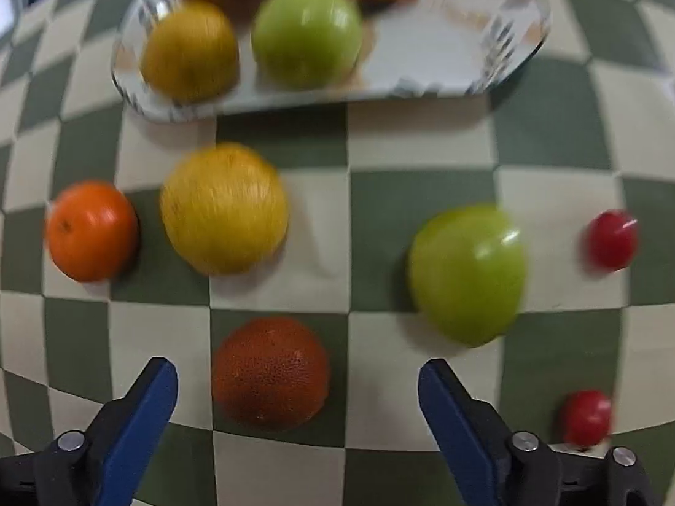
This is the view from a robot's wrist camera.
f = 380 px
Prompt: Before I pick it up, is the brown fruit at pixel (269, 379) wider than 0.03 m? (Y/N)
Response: Y

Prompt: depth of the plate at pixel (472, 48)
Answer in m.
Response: 0.169 m

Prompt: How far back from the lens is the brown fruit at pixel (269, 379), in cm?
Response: 14.9 cm

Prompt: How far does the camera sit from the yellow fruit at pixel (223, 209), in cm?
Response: 15.1 cm

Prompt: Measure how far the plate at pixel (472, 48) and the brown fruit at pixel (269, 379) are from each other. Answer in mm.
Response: 199 mm

